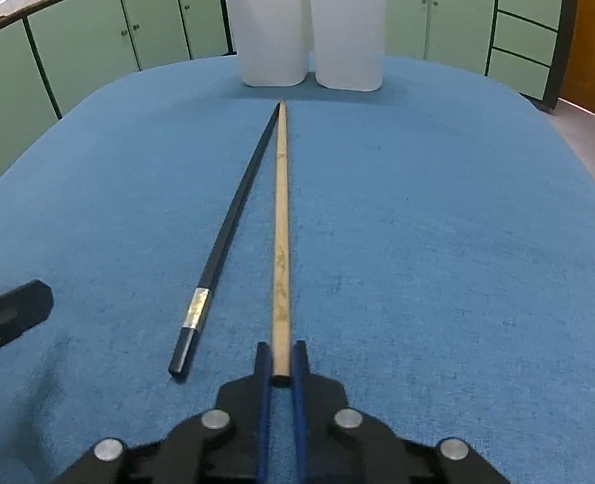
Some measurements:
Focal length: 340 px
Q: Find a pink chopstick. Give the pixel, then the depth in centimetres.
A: No pink chopstick in this image
Q: What distance is the spot at (128,53) from the camera at? (Unit: centimetres)
A: 130.2
Q: Who's farther from the camera here, the spot at (255,121) or the black chopstick at (226,240)?
A: spot at (255,121)
Q: Where in the image do you see a blue tablecloth, and how far from the camera (in centimetres)?
A: (447,251), 16.2 centimetres
Q: Locate a wooden chopstick and estimate the distance from the camera (centimetres).
A: (280,240), 16.7 centimetres
Q: What's the depth of the spot at (187,432) in this frame? (Unit: centimetres)
A: 6.8
